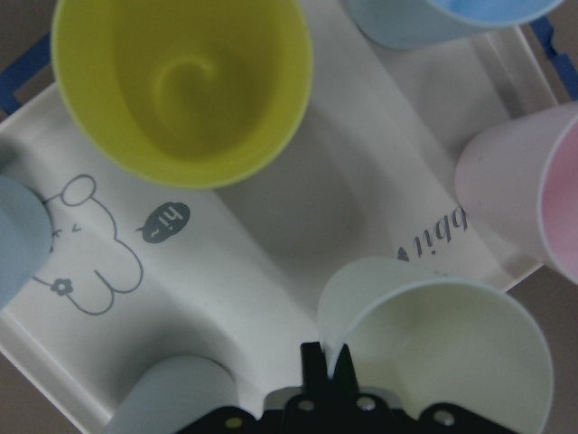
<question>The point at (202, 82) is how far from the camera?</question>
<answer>23.2 cm</answer>
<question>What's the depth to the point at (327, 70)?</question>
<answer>23.9 cm</answer>
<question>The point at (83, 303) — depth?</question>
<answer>25.3 cm</answer>
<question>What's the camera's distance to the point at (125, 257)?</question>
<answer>25.2 cm</answer>
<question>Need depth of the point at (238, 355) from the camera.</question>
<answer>27.0 cm</answer>
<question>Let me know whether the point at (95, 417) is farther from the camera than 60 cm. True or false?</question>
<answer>false</answer>
